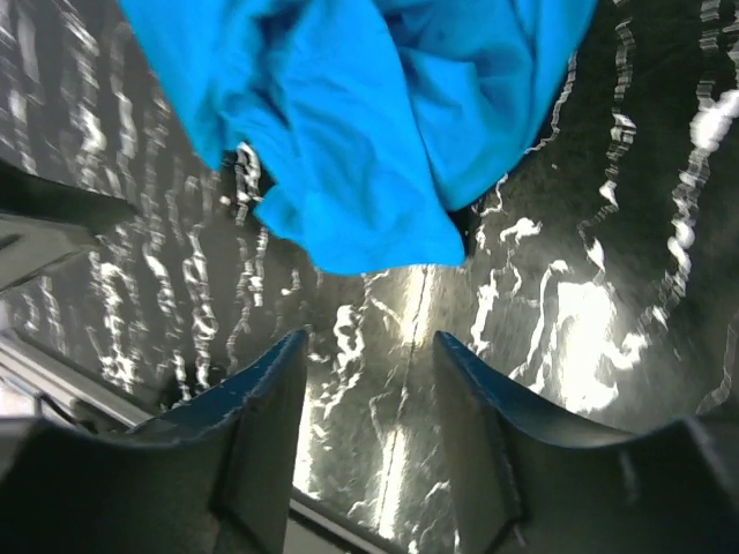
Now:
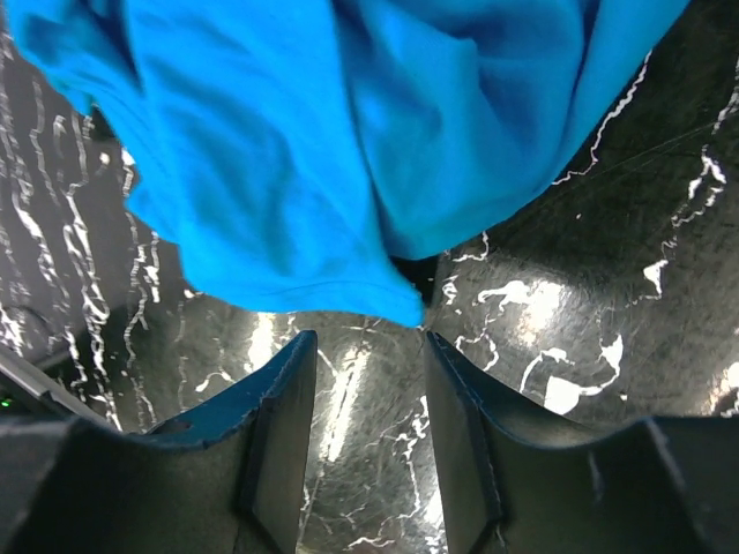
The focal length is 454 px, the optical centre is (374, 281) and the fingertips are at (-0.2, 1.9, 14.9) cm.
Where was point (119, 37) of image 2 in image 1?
[269, 99]
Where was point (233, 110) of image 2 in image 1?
[341, 125]
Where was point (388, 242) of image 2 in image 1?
[438, 192]
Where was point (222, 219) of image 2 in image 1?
[336, 190]
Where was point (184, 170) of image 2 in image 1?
[314, 160]
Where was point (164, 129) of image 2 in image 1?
[302, 140]
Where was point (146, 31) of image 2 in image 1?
[293, 89]
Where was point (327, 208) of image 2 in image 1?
[398, 177]
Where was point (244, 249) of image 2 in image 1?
[348, 212]
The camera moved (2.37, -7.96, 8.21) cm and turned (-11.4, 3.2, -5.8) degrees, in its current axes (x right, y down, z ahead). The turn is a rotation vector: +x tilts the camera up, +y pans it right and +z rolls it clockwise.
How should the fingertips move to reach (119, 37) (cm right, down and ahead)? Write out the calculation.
Match in image 1: (269, 99)
Lens distortion: small
Without the rotation = (269, 99) rotated by (11.4, -3.2, 5.8) degrees = (255, -33)
Shift in x = 255 - 119 = 136 px
Pixels from centre = 255 - 374 = -119 px
Depth = (focal length * move right - pixels from centre * move ahead) / shift = (454 * 2.37 - (-119) * 8.21) / 136 = (1075.98 - (-976.99)) / 136 = 2052.97 / 136 = 15.1 cm
Right of the camera ≈ -8.6 cm
Down from the camera ≈ -8.3 cm
From the fingertips = (right, down, depth) - fingertips = (-8.6, -8.3, 15.1) - (-0.2, 1.9, 14.9) = (-8.4, -10.2, 0.2) cm
If I closed now, would that point be between the fingertips? no
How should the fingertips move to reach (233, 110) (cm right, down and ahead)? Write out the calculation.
Match in image 1: (341, 125)
Lens distortion: small
Without the rotation = (341, 125) rotated by (11.4, -3.2, 5.8) degrees = (333, 10)
Shift in x = 333 - 233 = 100 px
Pixels from centre = 333 - 374 = -41 px
Depth = (focal length * move right - pixels from centre * move ahead) / shift = (454 * 2.37 - (-41) * 8.21) / 100 = (1075.98 - (-336.61)) / 100 = 1412.59 / 100 = 14.1 cm
Right of the camera = (x - centre x) * depth / focal length = (233 - 374) * 14.1 / 454 = -4.4 cm
Down from the camera = (y - centre y) * depth / focal length = (110 - 281) * 14.1 / 454 = -5.3 cm
From the fingertips = (right, down, depth) - fingertips = (-4.4, -5.3, 14.1) - (-0.2, 1.9, 14.9) = (-4.2, -7.2, -0.8) cm
If I closed now, would that point be between the fingertips? no
